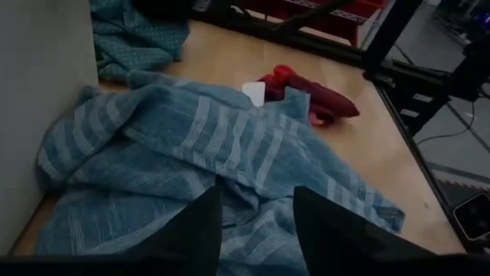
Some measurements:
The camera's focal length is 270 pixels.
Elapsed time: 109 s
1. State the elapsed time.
The elapsed time is 109 seconds.
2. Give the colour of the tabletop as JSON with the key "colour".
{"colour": "light brown"}
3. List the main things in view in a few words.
Cloths, a red object, a table, black gripper fingers
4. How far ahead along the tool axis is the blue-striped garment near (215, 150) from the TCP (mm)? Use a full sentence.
For the fingertips to be even with the blue-striped garment near (215, 150), the arm must advance 64 mm.
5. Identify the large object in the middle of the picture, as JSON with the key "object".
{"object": "crumpled striped cloth"}
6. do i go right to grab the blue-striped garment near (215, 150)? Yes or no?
no
